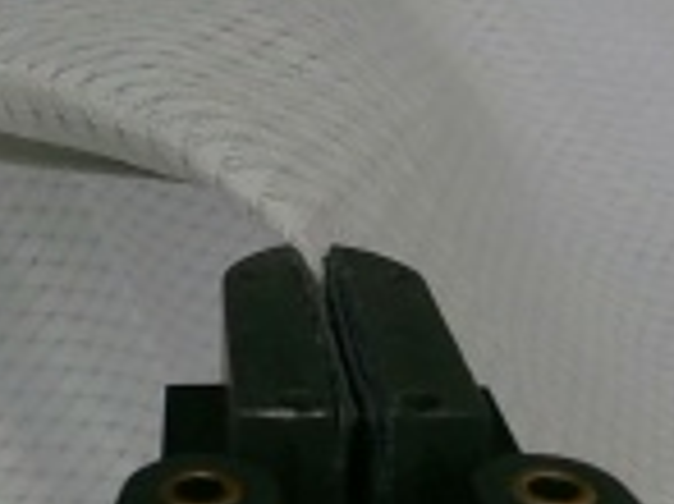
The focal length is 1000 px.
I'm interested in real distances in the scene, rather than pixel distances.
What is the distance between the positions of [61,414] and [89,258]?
0.042 metres

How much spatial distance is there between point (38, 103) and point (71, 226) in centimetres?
9.6

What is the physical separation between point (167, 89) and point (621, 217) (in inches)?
6.55

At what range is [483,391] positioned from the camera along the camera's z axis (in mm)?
85

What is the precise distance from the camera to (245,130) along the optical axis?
0.498 ft

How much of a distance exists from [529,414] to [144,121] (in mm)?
143

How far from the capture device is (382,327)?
0.091 metres

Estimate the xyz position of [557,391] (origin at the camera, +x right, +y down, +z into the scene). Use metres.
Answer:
(0.055, 0.035, 0.258)

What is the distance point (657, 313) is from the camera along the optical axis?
0.900 ft

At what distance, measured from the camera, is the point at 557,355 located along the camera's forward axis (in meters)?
0.264

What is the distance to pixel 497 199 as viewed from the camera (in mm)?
283

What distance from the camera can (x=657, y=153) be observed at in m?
0.300

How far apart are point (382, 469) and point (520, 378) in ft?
0.606

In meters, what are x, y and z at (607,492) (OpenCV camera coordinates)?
(0.019, 0.017, 0.073)

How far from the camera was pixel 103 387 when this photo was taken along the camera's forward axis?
0.239m

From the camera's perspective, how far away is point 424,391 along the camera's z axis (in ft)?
0.266

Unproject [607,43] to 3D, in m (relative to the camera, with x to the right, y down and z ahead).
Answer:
(0.082, -0.064, 0.318)

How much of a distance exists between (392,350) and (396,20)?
231 mm
